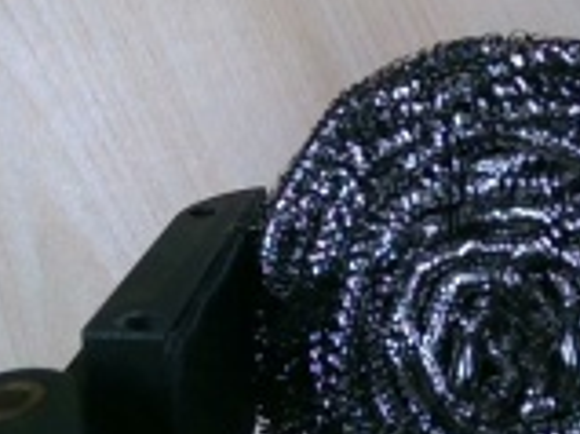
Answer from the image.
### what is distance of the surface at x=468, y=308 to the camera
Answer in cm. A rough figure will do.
6

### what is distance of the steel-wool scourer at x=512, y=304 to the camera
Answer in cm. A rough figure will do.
6

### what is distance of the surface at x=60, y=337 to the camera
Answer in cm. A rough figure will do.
17

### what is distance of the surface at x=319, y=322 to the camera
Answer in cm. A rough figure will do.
7

